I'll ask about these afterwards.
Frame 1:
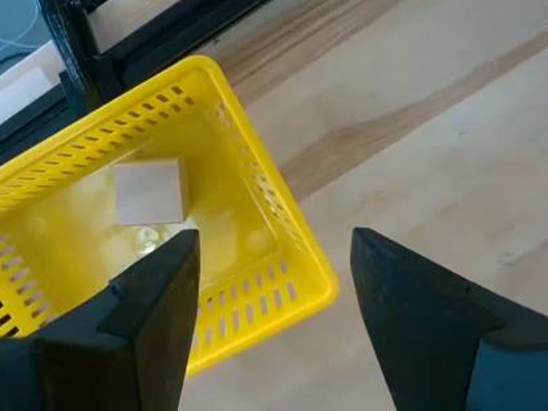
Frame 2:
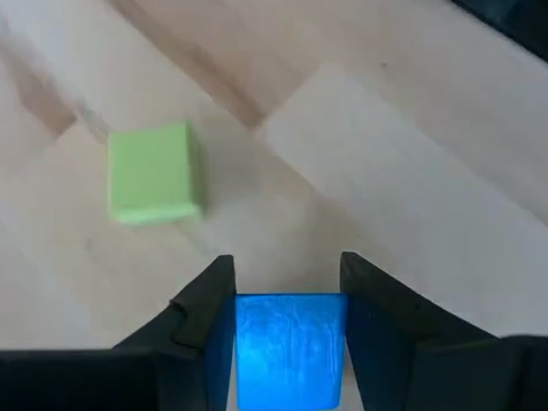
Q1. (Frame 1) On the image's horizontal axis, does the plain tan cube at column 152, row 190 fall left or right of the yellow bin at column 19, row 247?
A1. right

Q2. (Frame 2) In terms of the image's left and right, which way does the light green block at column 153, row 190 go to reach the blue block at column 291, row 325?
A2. right

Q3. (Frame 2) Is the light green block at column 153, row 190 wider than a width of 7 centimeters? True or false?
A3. false

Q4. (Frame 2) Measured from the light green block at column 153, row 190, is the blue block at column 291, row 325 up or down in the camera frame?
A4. down

